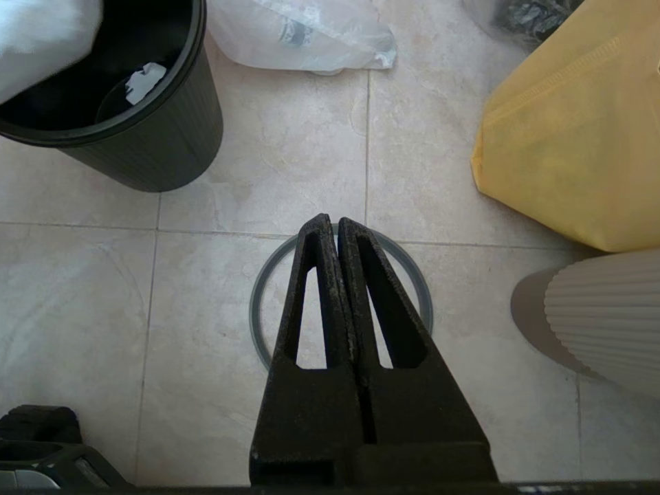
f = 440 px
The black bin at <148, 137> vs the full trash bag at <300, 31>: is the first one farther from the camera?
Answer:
Nope
